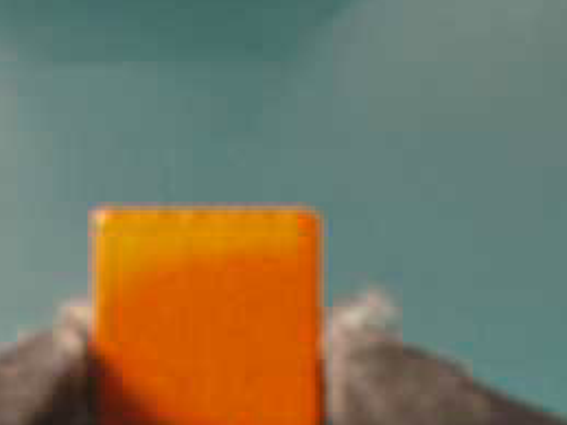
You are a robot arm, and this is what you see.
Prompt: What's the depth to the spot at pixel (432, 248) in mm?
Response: Roughly 300 millimetres.

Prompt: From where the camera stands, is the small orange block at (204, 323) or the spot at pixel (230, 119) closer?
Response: Going with the small orange block at (204, 323).

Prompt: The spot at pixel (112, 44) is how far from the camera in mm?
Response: It's about 320 millimetres away.

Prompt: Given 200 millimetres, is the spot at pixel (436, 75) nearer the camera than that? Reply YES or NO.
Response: NO

